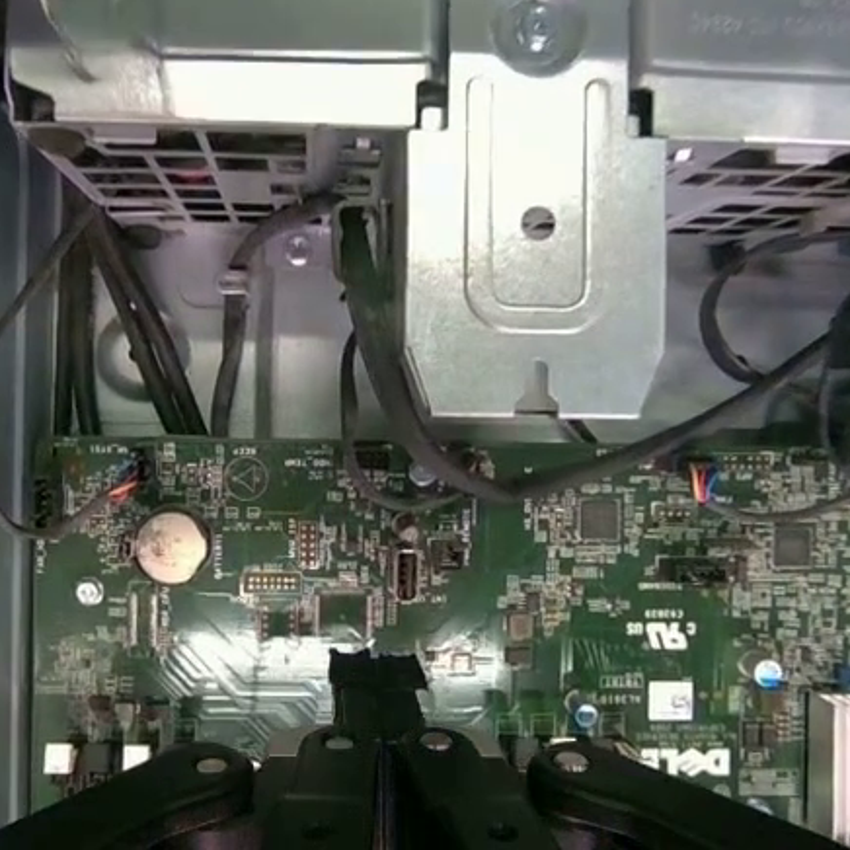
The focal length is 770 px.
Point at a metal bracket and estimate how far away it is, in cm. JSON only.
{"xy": [537, 192], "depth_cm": 14.2}
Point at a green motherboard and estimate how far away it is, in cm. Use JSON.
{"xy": [601, 607], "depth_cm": 22.6}
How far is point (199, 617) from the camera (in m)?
0.223
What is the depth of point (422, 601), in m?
0.225
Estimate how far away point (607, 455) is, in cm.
21.9
